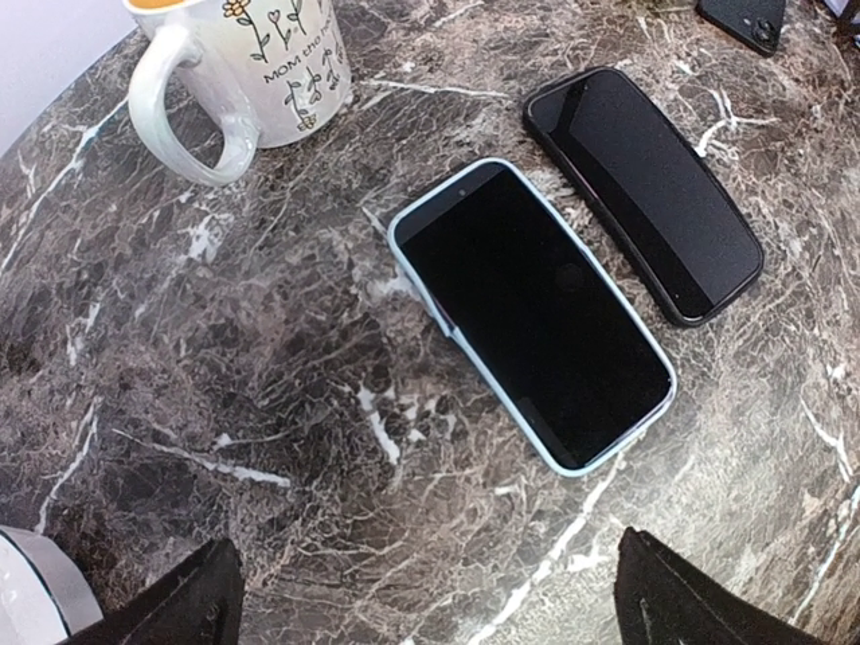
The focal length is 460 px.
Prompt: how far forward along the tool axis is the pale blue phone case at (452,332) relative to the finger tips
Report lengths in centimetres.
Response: Approx. 12.7cm.

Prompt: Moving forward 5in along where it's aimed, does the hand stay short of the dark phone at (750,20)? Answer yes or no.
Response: Yes

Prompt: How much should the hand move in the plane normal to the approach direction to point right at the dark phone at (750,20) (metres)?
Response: The gripper should go 0.254m right and 0.206m up.

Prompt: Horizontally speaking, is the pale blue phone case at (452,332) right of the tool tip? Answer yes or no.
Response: Yes

